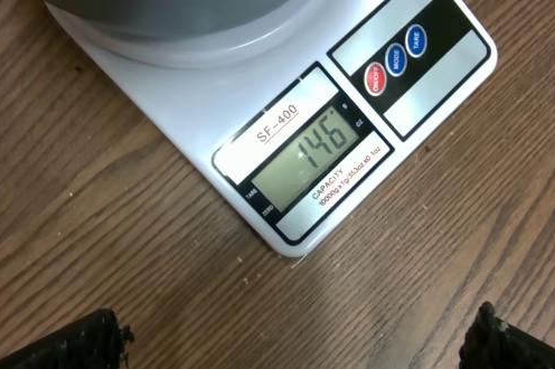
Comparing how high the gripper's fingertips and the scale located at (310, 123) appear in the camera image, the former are lower.
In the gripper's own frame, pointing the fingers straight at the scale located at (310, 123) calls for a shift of 5mm to the right and 31mm up.
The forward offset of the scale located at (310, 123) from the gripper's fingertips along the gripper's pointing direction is 95mm.
